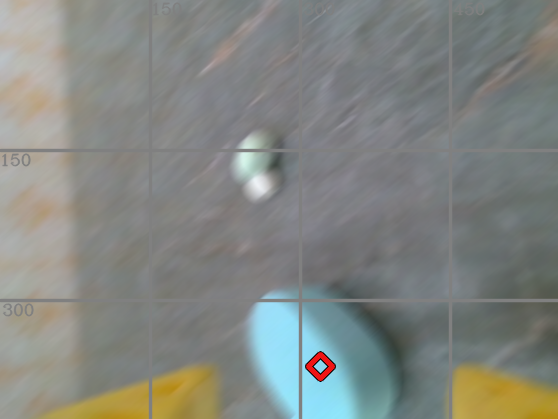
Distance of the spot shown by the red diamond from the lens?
The spot shown by the red diamond is at a depth of 5.0 in.
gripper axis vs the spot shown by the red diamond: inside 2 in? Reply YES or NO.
YES.
